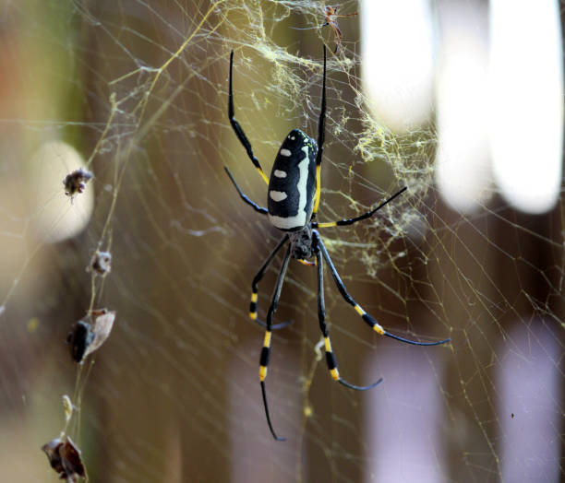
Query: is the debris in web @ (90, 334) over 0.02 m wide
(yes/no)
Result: No
